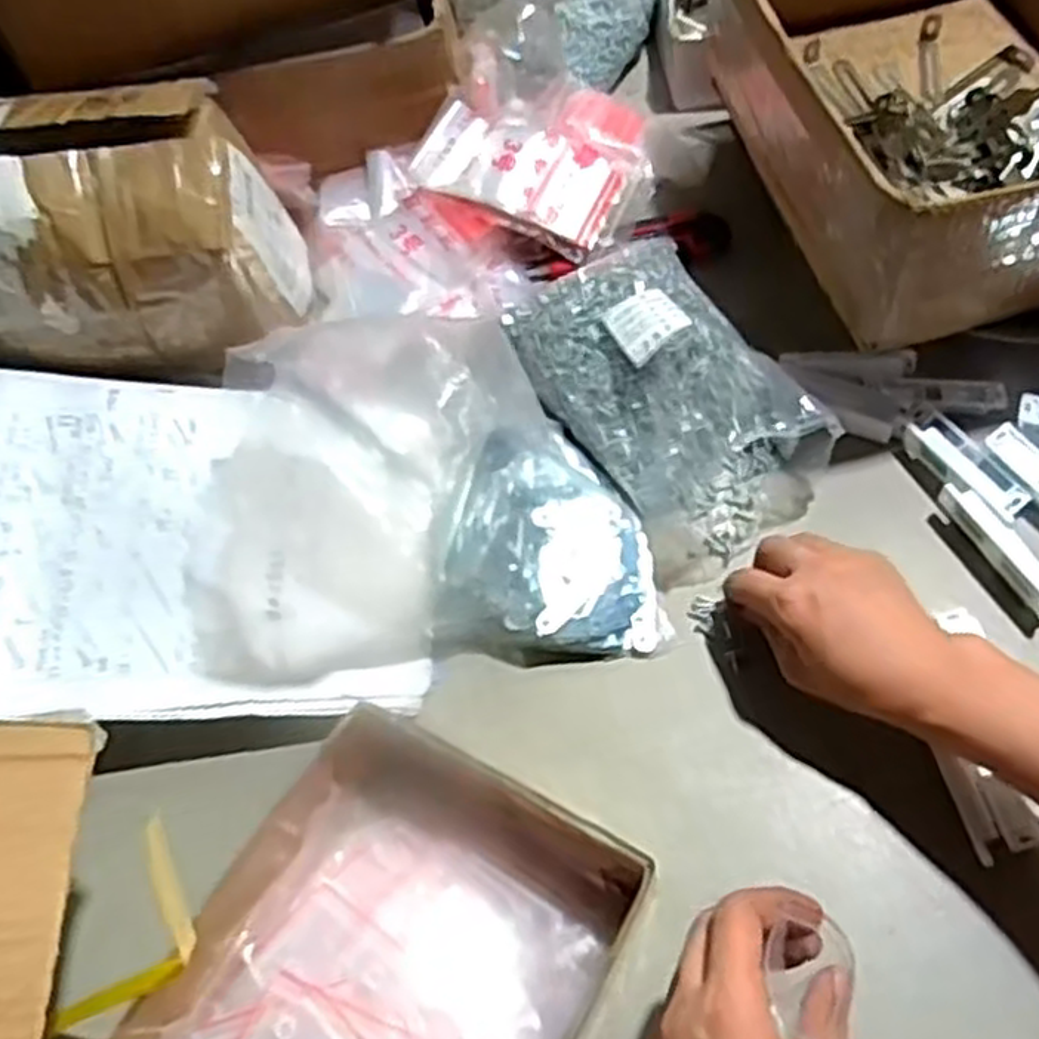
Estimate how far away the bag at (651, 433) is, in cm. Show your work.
Edge pixels: (587, 261), (768, 532)
Real size ≈ 21.1 cm
Size in pixels = √((768 − 587)² + (532 − 261)²) = 326 px
Focal length ≈ 1010 px
Depth = focal length × real size ÷ size in pixels = 1010 × 21.1 ÷ 326 = 65.4 cm
